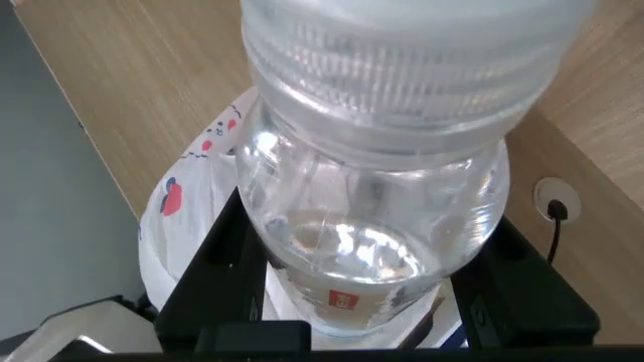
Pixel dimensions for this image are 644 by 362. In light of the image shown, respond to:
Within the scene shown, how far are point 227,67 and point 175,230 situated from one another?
0.240 metres

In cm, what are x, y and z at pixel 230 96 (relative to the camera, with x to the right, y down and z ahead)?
(-10.6, -9.8, 38.2)

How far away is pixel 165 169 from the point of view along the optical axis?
346 mm

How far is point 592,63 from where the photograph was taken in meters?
0.297

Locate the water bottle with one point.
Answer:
(372, 201)

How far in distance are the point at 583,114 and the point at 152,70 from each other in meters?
0.466

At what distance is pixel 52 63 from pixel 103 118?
0.328 feet

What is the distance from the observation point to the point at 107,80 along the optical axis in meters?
0.376

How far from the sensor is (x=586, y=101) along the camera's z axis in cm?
31.3

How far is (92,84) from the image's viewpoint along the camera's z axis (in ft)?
1.221

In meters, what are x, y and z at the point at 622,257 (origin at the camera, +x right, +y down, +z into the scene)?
(0.325, 0.085, 0.352)

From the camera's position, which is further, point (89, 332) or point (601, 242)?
point (89, 332)

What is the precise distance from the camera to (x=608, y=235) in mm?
358

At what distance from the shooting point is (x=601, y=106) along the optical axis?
0.997 feet

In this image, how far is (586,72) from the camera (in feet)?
0.994

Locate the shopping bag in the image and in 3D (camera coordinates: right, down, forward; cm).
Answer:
[181,215], at (-9.8, 2.5, 22.8)

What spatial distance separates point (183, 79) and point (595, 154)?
45.3 centimetres
